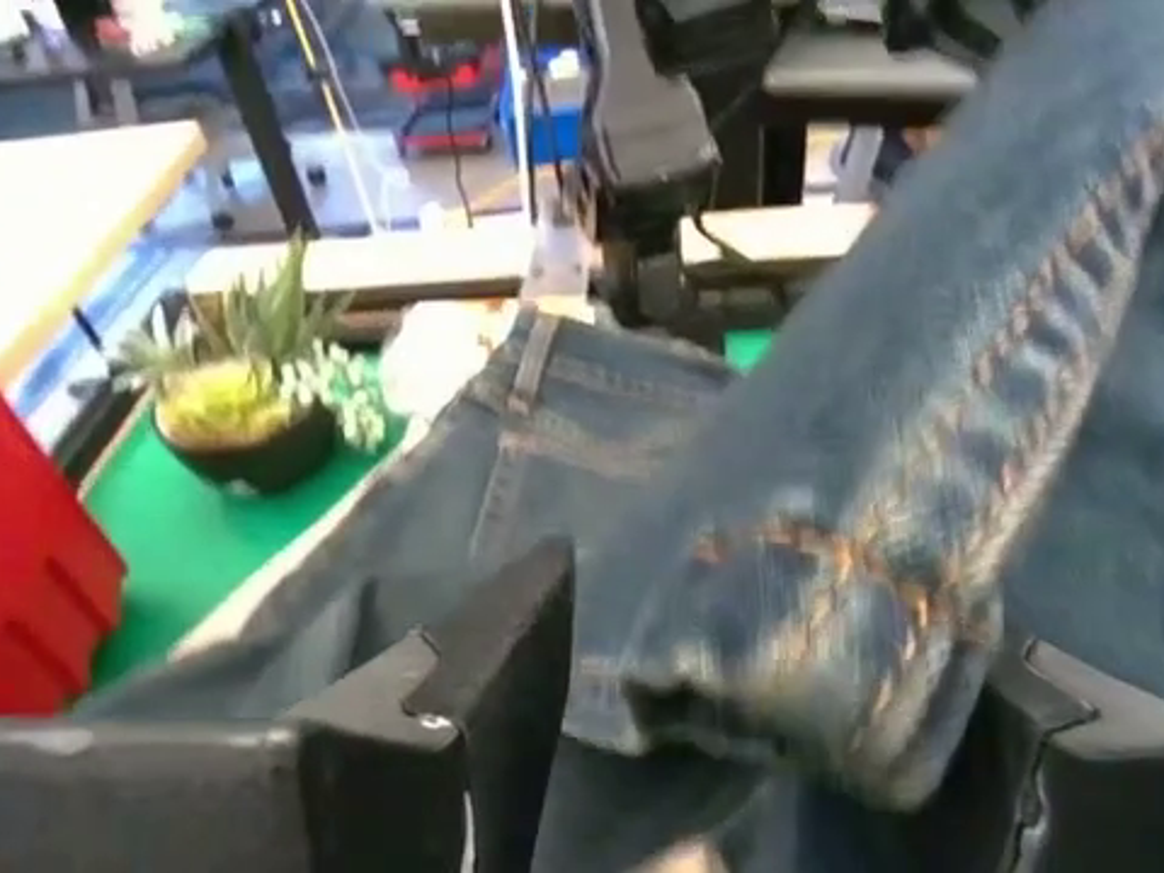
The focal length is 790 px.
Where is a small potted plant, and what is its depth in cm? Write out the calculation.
Pixel: (241, 367)
Endpoints: (211, 300), (302, 479)
Apparent size = √((302 - 211)² + (479 - 300)²) = 201 px
True size ≈ 12.1 cm
Depth = focal length · true size / apparent size = 790 · 12.1 / 201 = 47.6 cm
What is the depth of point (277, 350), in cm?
45.1
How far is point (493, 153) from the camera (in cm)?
270.7
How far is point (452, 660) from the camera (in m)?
0.069
